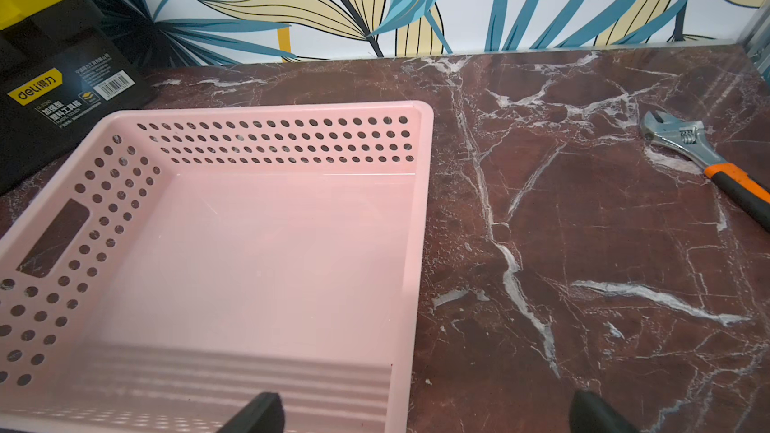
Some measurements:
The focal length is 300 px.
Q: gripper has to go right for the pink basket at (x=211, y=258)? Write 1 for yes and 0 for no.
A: 0
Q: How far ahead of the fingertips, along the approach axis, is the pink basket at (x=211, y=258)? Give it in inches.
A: 8.0
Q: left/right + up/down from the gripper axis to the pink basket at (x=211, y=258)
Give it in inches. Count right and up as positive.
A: [-8.7, -2.9]
